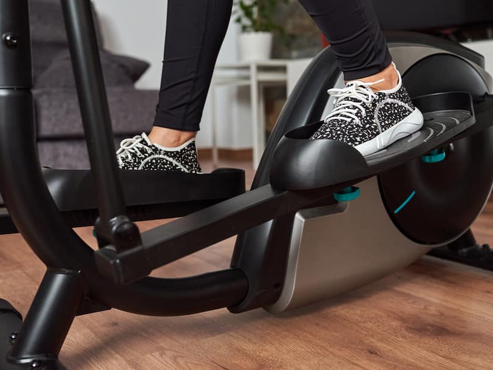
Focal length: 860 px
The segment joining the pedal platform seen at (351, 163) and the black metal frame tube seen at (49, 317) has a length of 0.48 m.
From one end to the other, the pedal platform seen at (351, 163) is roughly 0.32 m.
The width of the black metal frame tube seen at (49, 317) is 0.06 m.
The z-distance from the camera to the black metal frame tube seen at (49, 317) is 1.21 m.
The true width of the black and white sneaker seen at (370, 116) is 0.11 m.
